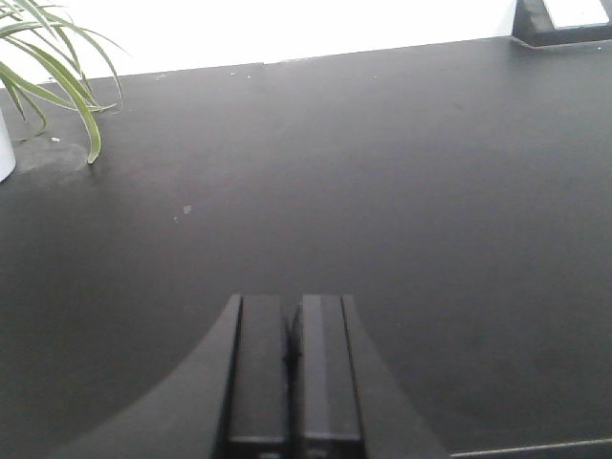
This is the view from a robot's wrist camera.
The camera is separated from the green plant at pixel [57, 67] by 54.8 centimeters.
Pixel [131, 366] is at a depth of 29.5 centimeters.
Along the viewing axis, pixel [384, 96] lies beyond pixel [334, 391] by 57.5 centimeters.
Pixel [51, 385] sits 28.7 centimeters from the camera.
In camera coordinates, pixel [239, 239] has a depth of 40.4 centimeters.
